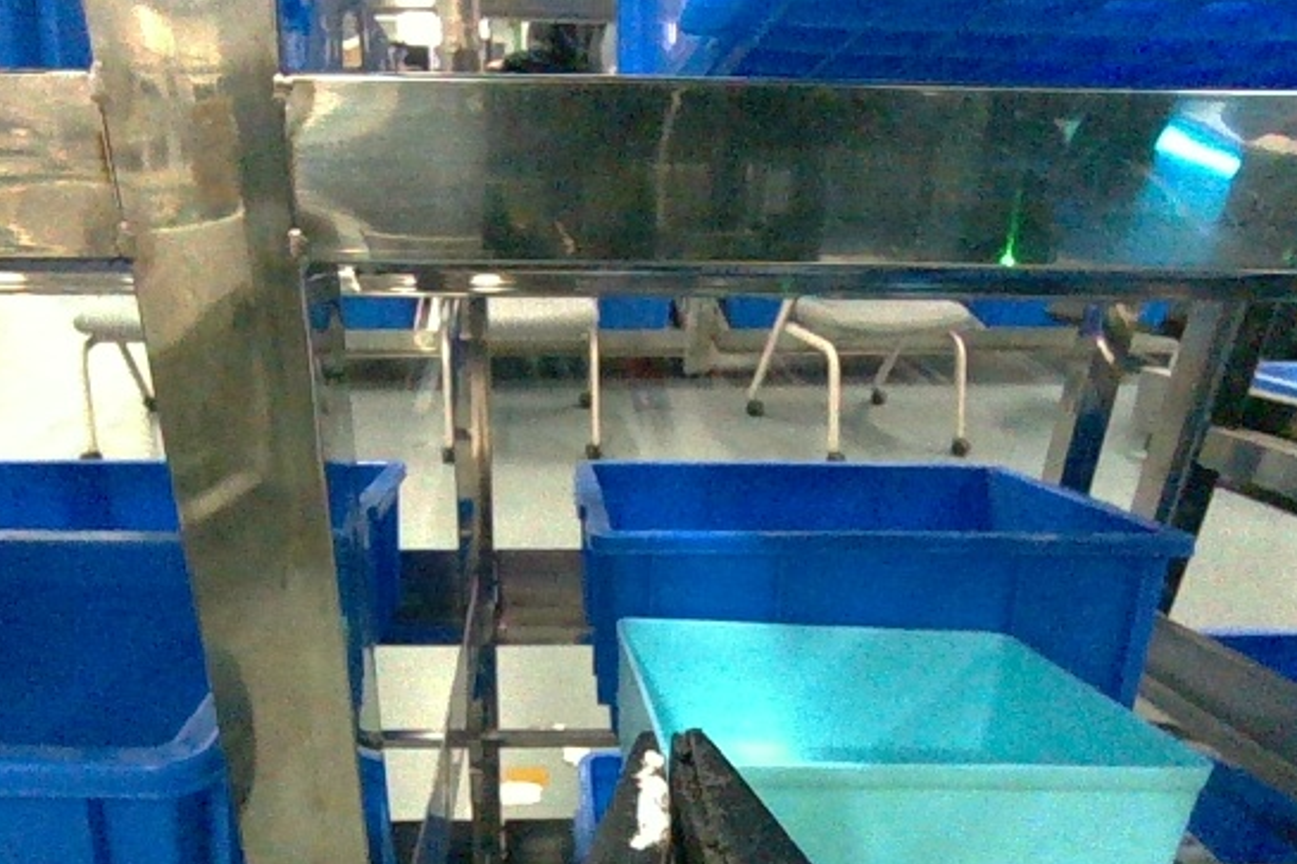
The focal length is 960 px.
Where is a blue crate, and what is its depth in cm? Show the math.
Pixel: (1031, 584)
Endpoints: (586, 583), (1162, 583)
Size in pixels = 1162 − 586 = 576 px
Physical size ≈ 45.9 cm
Distance = focal length × physical size ÷ size in pixels = 960 × 45.9 ÷ 576 = 76.5 cm
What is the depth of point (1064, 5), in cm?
20.7
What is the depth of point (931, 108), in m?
0.194
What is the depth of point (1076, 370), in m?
1.002
